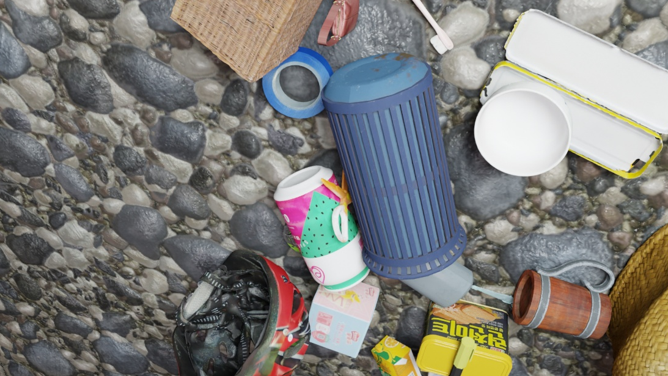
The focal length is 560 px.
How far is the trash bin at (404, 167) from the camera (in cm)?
68.6
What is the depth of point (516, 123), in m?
0.604
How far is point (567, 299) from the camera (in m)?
0.746
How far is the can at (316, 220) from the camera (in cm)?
78.6
